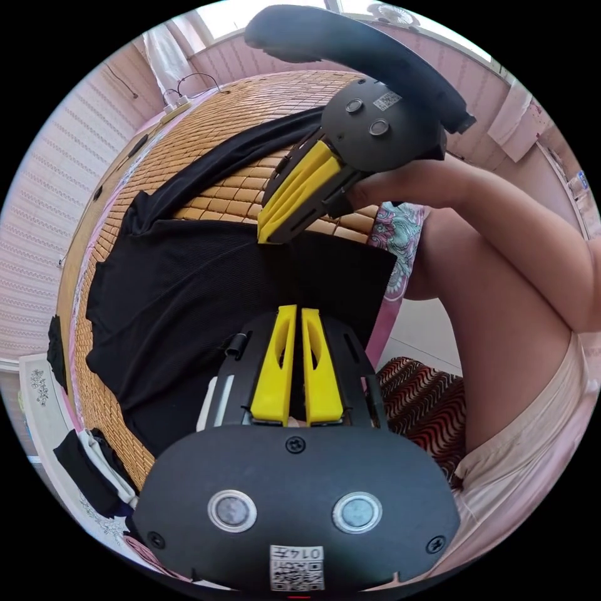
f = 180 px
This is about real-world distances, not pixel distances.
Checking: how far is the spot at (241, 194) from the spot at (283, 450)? 13.0in
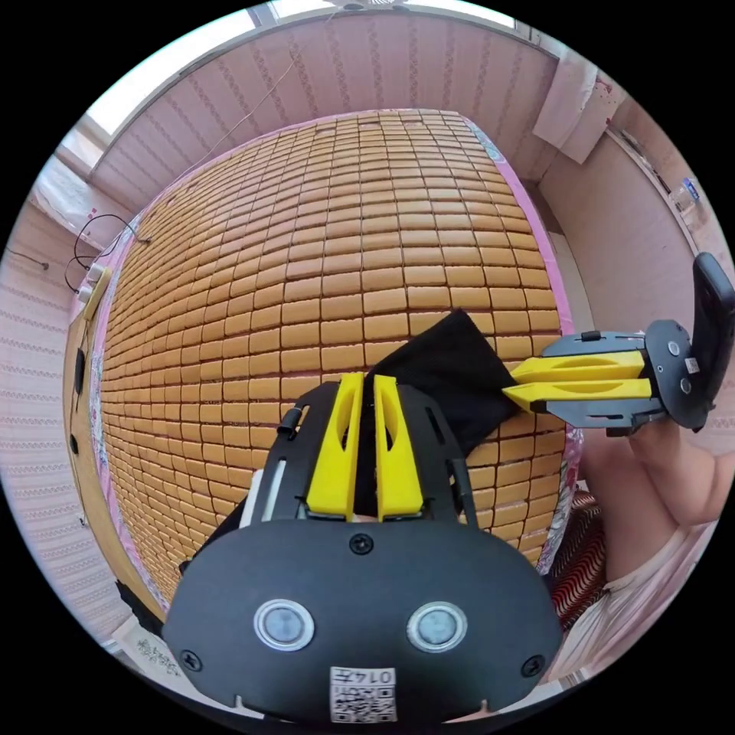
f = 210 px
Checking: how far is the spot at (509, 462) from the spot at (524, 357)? 3.6in
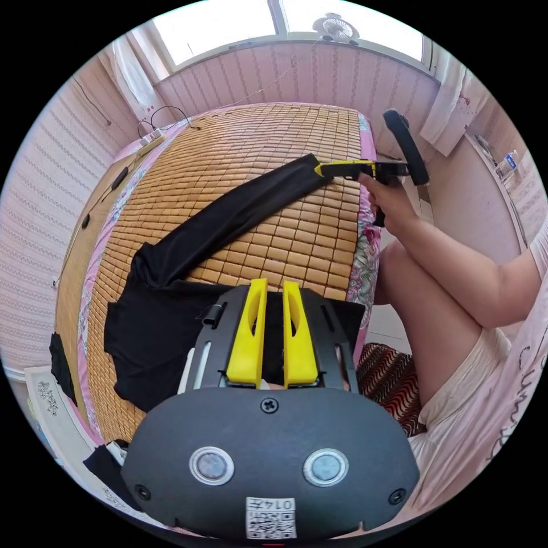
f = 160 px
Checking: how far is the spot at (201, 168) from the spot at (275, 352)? 23.3in
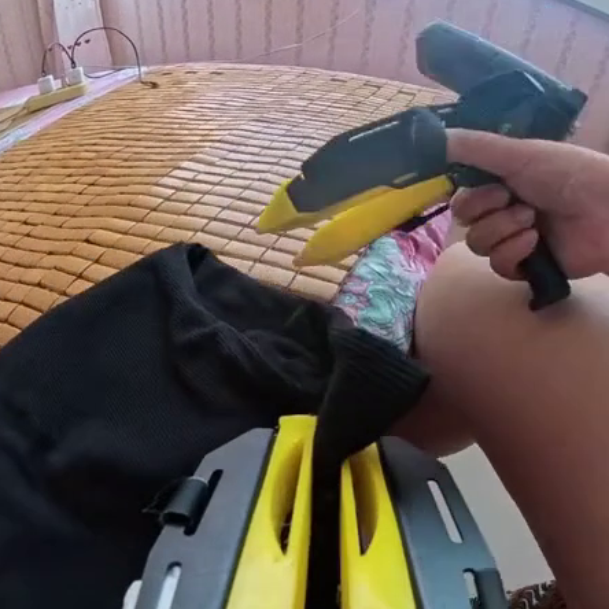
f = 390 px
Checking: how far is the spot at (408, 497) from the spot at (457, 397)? 11.1in
